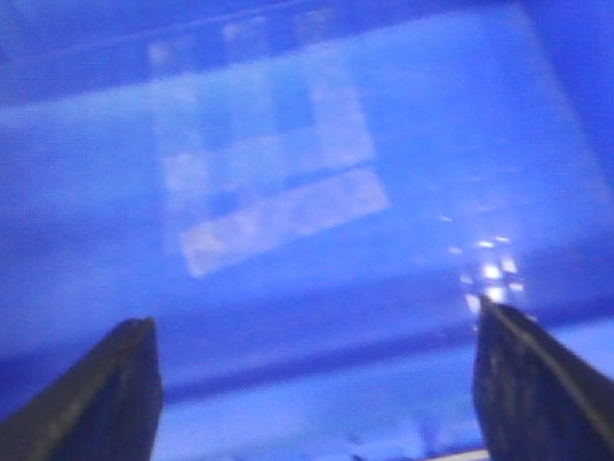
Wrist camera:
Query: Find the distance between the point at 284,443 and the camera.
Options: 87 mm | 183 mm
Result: 183 mm
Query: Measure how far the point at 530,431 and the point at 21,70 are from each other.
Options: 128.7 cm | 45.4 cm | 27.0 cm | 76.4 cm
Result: 45.4 cm
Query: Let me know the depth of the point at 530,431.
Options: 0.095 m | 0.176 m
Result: 0.095 m
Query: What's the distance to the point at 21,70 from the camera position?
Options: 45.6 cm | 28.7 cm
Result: 45.6 cm
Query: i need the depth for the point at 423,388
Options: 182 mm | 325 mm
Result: 182 mm
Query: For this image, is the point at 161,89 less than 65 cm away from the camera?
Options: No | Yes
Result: Yes
